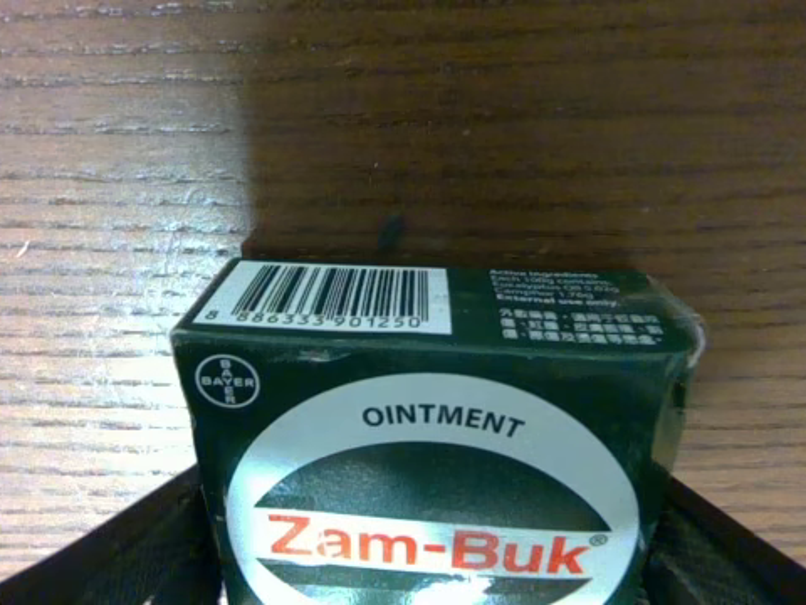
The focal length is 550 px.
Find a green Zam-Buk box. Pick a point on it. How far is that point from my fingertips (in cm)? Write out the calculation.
Where the fingertips would meet: pixel (425, 500), depth ≈ 9.5 cm
Green Zam-Buk box: pixel (437, 405), depth ≈ 6.3 cm
Forward = object depth - fingertip depth = 6.3 - 9.5 = -3.2 cm
Right of the fingertips ≈ 0.1 cm
Down from the fingertips ≈ -2.3 cm
Total distance = sqrt(forward^2 + right^2 + down^2) = sqrt((-3.2)^2 + 0.1^2 + (-2.3)^2) = 3.9 cm
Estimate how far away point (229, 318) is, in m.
0.07
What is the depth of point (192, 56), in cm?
7.1
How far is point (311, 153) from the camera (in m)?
0.08
